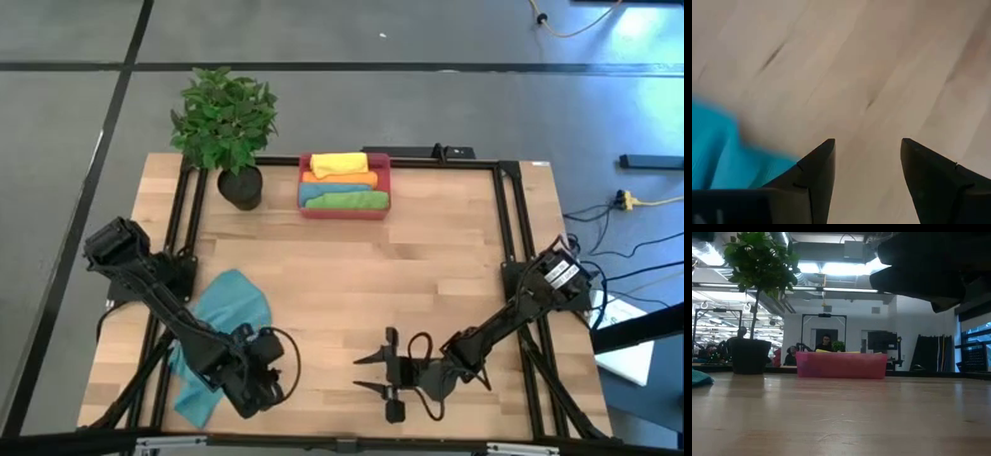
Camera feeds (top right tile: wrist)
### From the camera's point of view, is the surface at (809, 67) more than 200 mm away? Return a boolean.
false

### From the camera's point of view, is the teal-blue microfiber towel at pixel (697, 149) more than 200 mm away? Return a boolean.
false

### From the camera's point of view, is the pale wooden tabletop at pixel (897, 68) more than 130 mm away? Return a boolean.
true

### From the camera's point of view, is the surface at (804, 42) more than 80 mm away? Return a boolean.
true

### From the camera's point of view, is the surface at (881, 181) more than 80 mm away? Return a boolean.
true

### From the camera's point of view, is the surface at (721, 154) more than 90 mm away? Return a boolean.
true

